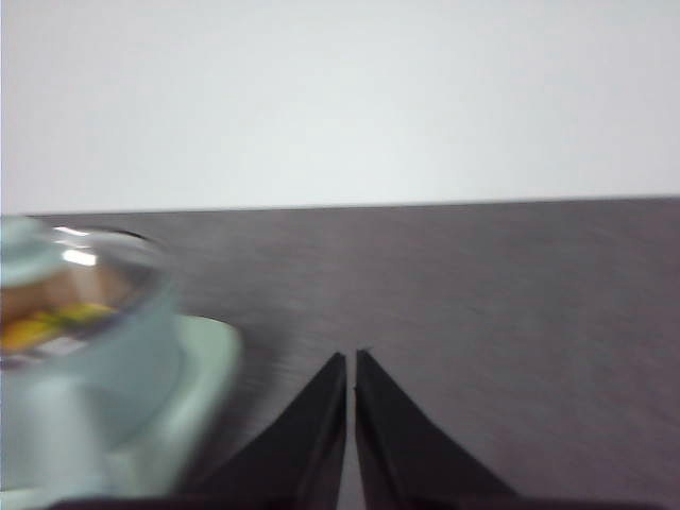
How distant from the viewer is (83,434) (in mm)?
222

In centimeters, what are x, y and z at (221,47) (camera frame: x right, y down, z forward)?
(-17.8, -28.9, 67.5)

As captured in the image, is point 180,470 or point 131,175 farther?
point 131,175

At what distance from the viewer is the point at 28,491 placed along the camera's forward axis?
26.7 cm

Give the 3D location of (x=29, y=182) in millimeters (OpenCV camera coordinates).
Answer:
(-537, -120, 808)

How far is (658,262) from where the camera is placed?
21.42 inches

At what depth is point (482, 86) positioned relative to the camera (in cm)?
65.8

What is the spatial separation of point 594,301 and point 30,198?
34.35 inches

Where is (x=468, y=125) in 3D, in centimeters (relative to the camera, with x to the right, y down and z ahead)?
(17.0, -18.2, 68.4)

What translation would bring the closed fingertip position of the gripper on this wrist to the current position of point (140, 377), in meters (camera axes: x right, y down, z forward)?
(-0.124, 0.044, 0.162)

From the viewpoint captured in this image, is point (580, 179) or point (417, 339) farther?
point (580, 179)

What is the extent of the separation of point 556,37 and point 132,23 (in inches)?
22.62

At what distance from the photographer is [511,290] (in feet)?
1.69

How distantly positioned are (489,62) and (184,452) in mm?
589

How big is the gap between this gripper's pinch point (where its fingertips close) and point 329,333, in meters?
0.35

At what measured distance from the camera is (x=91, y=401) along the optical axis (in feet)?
0.83

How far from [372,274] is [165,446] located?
322 millimetres

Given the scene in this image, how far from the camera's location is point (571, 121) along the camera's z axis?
0.66 metres

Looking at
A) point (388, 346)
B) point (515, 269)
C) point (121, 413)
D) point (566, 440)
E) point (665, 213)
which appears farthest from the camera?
point (665, 213)

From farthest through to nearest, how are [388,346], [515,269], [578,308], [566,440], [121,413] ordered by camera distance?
[515,269], [578,308], [388,346], [566,440], [121,413]

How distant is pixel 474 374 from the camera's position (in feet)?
1.34

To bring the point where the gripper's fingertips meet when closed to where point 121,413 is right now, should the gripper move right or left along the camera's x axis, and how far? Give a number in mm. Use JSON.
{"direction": "left", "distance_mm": 132}

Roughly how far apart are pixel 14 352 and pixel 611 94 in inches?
27.77

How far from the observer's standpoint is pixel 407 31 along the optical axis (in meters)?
0.64

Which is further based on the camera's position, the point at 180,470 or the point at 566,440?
the point at 566,440

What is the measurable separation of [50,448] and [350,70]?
0.58 m

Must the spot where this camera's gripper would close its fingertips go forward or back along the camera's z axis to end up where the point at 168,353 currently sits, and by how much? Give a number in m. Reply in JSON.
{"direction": "forward", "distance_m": 0.184}
